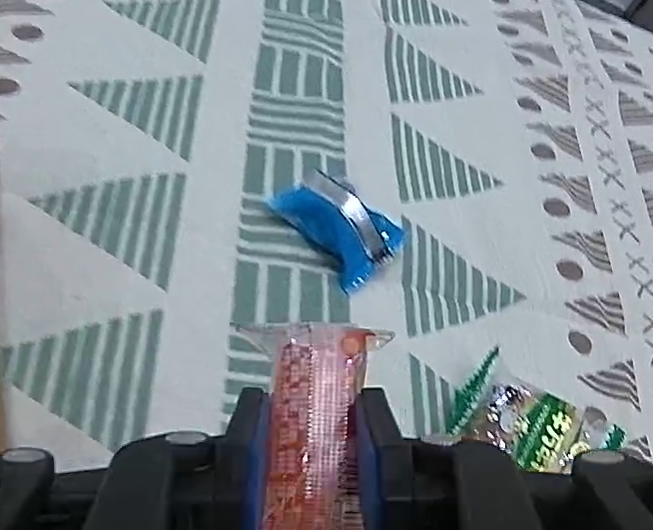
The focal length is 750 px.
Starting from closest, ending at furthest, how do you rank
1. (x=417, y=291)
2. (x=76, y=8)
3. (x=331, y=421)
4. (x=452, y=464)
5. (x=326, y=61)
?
(x=452, y=464) → (x=331, y=421) → (x=417, y=291) → (x=76, y=8) → (x=326, y=61)

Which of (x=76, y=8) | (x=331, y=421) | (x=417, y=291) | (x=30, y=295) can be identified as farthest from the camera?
(x=76, y=8)

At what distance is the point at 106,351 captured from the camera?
0.286 m

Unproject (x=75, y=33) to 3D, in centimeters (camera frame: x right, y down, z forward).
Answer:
(-14.2, -13.0, 39.0)

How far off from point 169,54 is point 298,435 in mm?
322

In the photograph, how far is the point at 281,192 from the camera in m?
0.371

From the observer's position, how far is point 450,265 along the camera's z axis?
0.379 metres

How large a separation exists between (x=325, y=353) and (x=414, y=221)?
25.1 centimetres

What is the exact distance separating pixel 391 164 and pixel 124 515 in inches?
13.56

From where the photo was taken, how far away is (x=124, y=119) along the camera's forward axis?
0.364 m

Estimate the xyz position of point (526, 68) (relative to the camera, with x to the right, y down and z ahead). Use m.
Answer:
(0.144, -0.140, 0.509)

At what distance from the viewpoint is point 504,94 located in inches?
19.14

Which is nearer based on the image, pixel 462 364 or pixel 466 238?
pixel 462 364

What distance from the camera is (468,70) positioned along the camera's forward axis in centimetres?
48.8

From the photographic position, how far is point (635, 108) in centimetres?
52.8

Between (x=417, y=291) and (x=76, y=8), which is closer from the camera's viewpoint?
(x=417, y=291)

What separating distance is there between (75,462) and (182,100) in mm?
211

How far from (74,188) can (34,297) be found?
0.206 feet

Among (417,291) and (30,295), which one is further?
(417,291)

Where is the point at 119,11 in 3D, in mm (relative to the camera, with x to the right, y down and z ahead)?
(-124, -151, 417)

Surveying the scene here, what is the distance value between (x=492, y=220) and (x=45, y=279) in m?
0.242

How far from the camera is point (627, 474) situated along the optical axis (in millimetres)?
91

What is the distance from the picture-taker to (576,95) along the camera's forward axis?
512 mm
